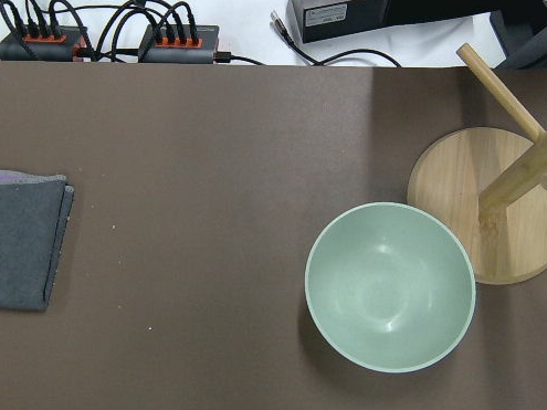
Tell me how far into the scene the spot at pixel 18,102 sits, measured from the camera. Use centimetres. That's 53.1cm.
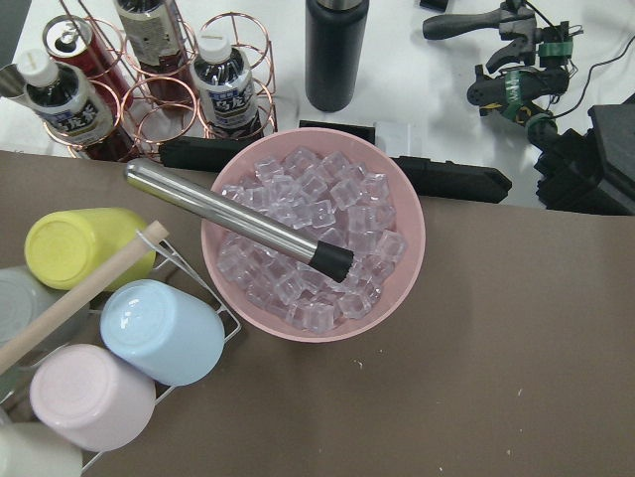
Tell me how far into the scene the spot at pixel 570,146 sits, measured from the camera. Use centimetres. That's 56.9cm.
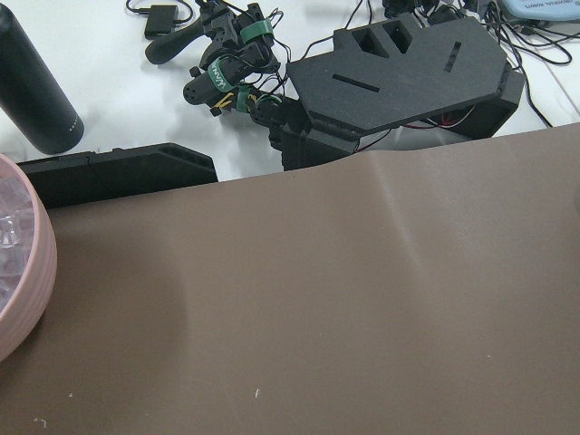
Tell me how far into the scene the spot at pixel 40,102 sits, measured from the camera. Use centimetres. That's 50.1cm.
